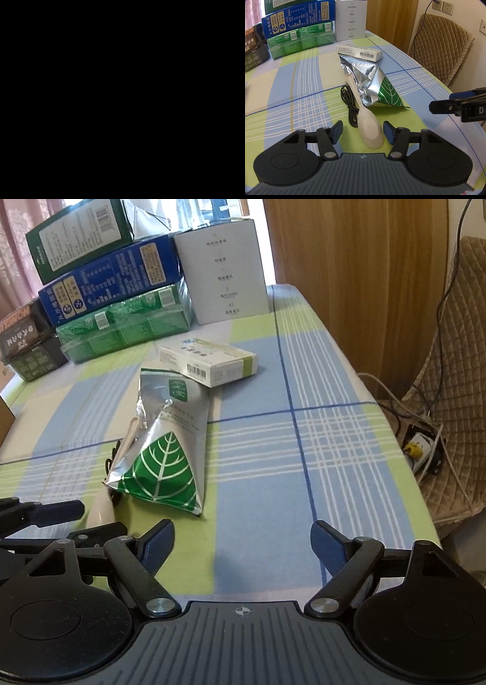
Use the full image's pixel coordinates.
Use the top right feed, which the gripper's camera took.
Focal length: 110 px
The photo places the chair at 440,49 at a depth of 54 centimetres.
The pale speckled spoon at 369,132 lies at roughly 15 centimetres from the camera.
The depth of the tall white box at 351,20 is 37 centimetres.
